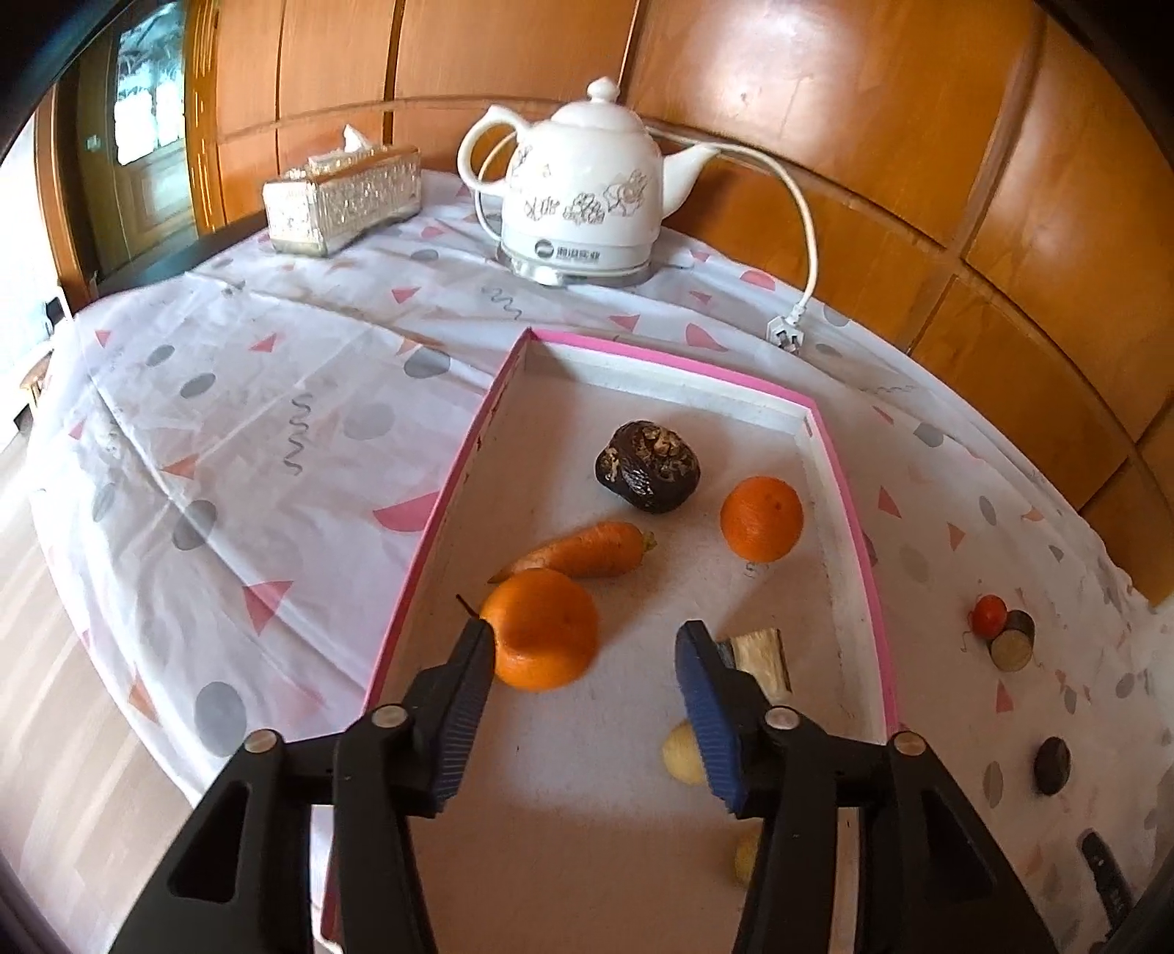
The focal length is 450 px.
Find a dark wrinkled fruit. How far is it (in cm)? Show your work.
Location: (650, 466)
Edges: (609, 441), (692, 493)
Apparent size = √((692 − 609)² + (493 − 441)²) = 98 px
Physical size ≈ 4.5 cm
Distance = focal length × physical size ÷ apparent size = 450 × 4.5 ÷ 98 = 20.7 cm
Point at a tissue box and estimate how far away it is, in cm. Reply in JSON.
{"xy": [341, 199], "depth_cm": 34.0}
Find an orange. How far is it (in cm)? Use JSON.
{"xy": [542, 627], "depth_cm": 13.5}
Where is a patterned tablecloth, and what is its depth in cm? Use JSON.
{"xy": [221, 440], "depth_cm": 20.2}
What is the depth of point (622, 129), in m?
0.274
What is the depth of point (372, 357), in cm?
26.2
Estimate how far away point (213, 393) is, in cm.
22.5
